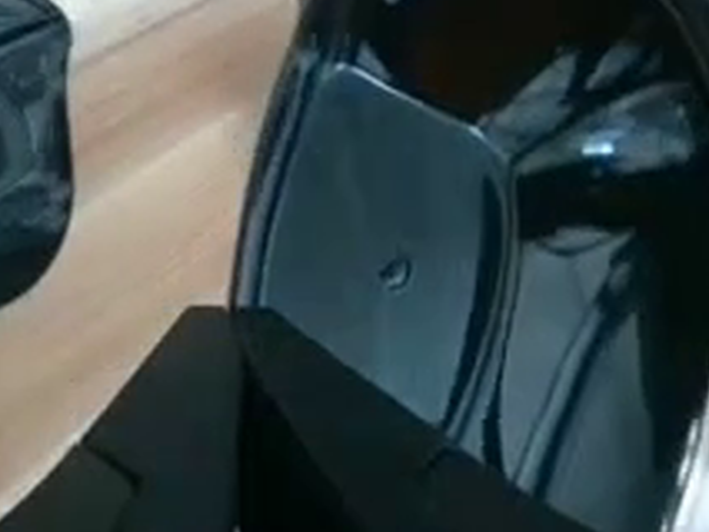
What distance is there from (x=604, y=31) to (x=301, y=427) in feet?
0.363

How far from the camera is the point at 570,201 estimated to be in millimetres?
174

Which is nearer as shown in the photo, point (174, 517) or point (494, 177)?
point (174, 517)

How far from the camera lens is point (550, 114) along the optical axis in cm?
17.0

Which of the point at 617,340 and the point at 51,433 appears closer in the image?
the point at 617,340

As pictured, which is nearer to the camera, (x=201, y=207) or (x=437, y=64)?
(x=437, y=64)

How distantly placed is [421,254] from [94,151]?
151 millimetres

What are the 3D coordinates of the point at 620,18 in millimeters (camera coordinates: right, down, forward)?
(39, -38, 171)

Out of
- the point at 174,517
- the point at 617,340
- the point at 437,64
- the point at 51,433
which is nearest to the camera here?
the point at 174,517

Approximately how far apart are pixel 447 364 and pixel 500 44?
0.155 feet

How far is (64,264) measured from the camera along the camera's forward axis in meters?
0.268

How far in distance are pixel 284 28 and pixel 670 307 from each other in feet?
0.718

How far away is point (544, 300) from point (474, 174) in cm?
2.3

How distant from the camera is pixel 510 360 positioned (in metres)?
0.169

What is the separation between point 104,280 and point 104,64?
63 millimetres

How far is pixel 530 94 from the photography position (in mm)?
167

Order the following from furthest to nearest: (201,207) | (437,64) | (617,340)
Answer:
(201,207)
(617,340)
(437,64)

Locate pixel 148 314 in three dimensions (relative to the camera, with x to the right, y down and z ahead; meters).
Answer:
(-0.056, 0.013, 0.287)

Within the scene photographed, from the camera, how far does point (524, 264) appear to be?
17.1 centimetres

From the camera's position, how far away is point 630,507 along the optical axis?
0.180 meters

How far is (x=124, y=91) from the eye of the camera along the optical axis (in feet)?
0.979

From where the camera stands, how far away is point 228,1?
34.6 cm

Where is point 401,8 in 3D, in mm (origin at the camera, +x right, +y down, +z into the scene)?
(6, -36, 153)
